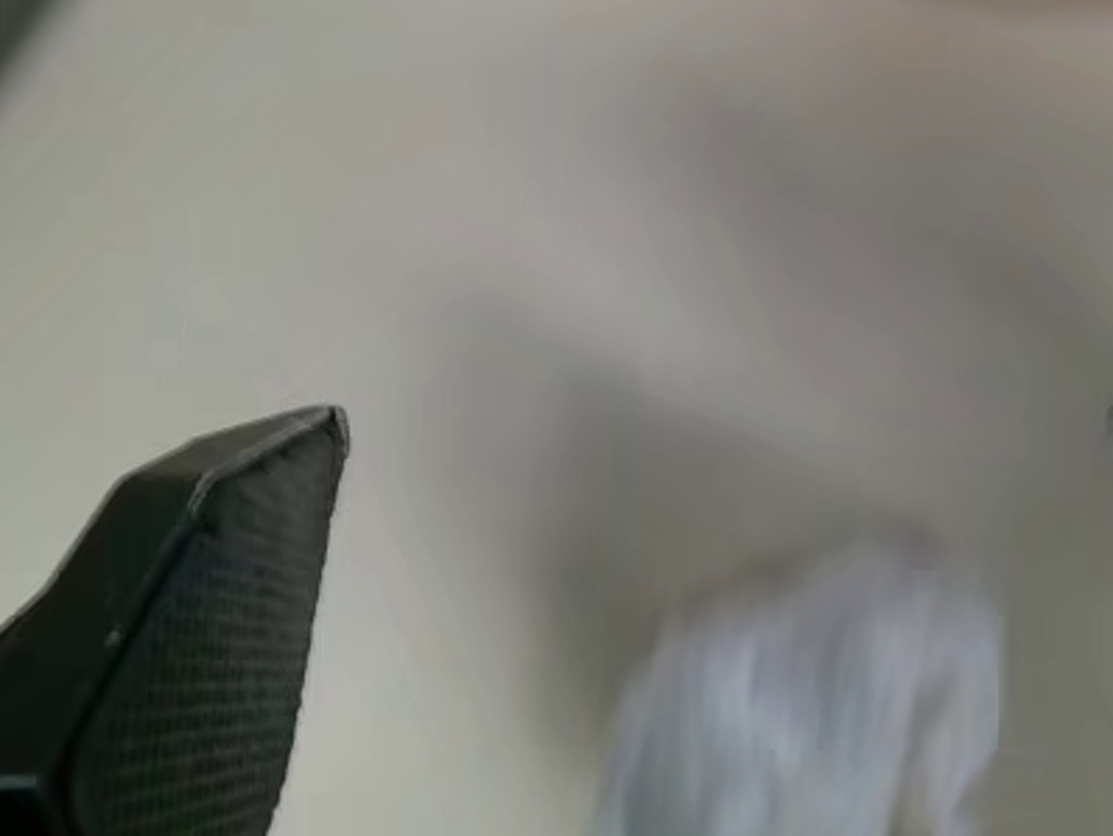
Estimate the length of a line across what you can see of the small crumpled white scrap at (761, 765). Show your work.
Actual size ~ 4.4 cm
Edge pixels: (613, 729), (972, 816)
Size in the image = sqrt((972 - 613)**2 + (816 - 729)**2) = 369 px
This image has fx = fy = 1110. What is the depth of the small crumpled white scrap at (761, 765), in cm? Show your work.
Distance = focal length * actual size / size in the image = 1110 * 4.4 / 369 = 13.2 cm
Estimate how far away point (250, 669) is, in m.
0.08
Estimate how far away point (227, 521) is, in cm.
7.5
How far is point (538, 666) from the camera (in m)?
0.14
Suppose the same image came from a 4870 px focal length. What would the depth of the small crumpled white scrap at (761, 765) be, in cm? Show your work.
Distance = focal length * actual size / size in the image = 4870 * 4.4 / 369 = 58.1 cm
